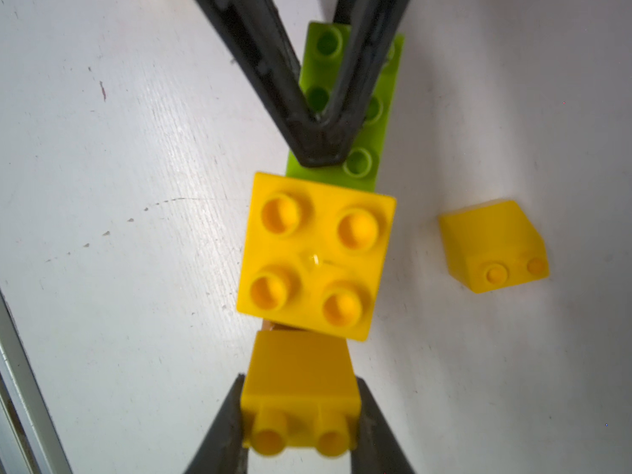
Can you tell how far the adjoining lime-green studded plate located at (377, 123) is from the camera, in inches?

3.3 inches.

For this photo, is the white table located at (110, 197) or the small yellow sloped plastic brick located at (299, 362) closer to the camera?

The small yellow sloped plastic brick.

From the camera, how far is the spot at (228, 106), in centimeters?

15.3 centimeters.

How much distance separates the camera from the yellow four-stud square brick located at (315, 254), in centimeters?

7.0 centimeters.

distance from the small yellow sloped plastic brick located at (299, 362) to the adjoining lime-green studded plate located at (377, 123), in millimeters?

69 millimeters.

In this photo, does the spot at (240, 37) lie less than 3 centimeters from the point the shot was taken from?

No.

